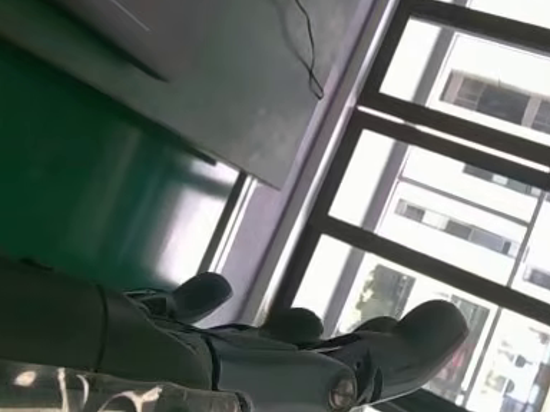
Distance from point (x=330, y=208) to point (x=166, y=56)? Use feet. Digits only. 8.0
Distance from point (x=343, y=268) to point (x=381, y=291)? Use feet. Digits only. 0.7
Distance from point (x=211, y=115) to point (x=26, y=97)? Use feet. Digits only. 0.6
What's the camera depth reading for point (x=381, y=291)? Use feet. Digits only. 8.9
the camera and point (x=211, y=115) less than 0.85ft apart? nope
As seen in the photo, which lies farther from the camera: point (x=520, y=206) or point (x=26, y=97)? point (x=520, y=206)
Which is further into the scene, point (x=343, y=268) or point (x=166, y=56)? point (x=343, y=268)
Point (x=330, y=208): more than 20ft from the lens or not? nope
